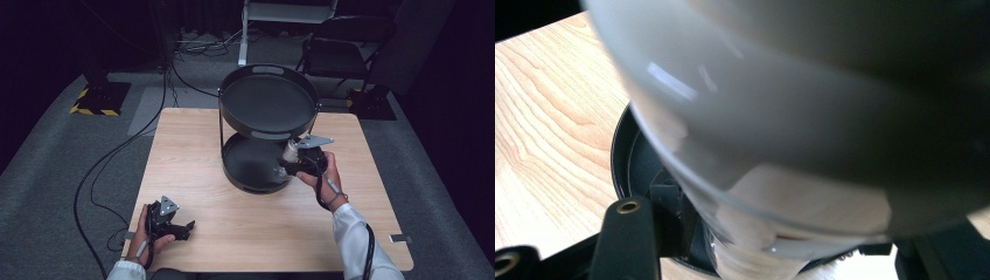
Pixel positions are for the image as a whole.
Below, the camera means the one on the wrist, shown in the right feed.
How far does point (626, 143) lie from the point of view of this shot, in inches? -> 10.1 inches.
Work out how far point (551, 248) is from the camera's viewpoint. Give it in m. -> 0.211 metres.
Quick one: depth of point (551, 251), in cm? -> 21.0 centimetres.
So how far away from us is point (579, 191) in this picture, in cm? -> 24.1 centimetres.
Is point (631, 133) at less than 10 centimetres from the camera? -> No.
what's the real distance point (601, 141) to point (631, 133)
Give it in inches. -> 1.5 inches.
